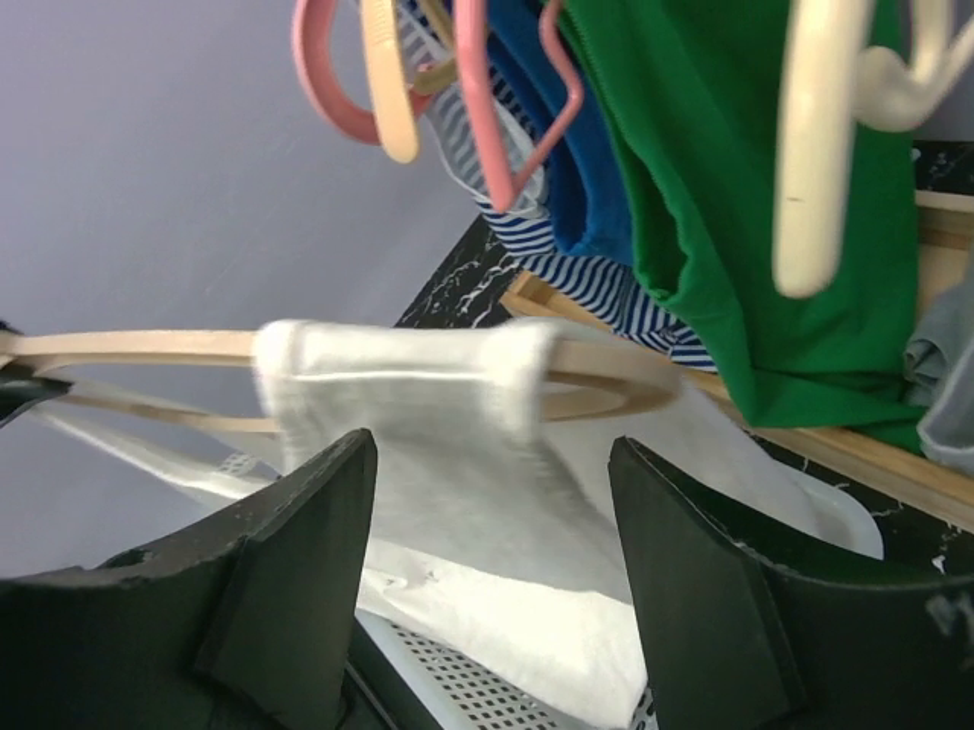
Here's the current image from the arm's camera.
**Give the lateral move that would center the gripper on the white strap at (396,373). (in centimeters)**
It comes to 1.9 cm to the left.

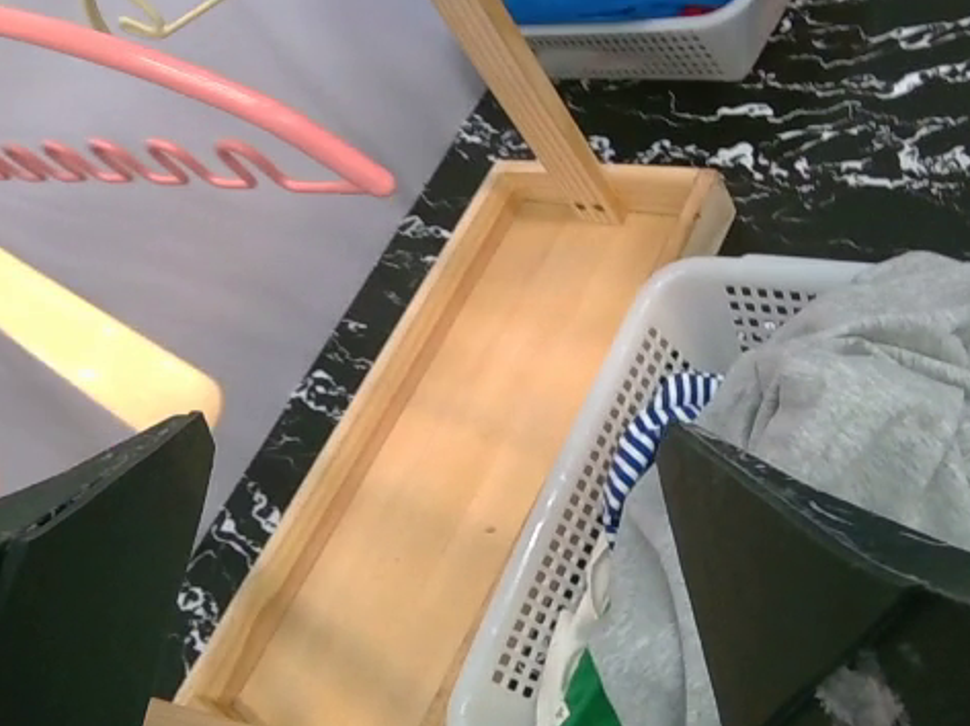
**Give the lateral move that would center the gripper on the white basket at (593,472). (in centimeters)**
It comes to 9.7 cm to the right.

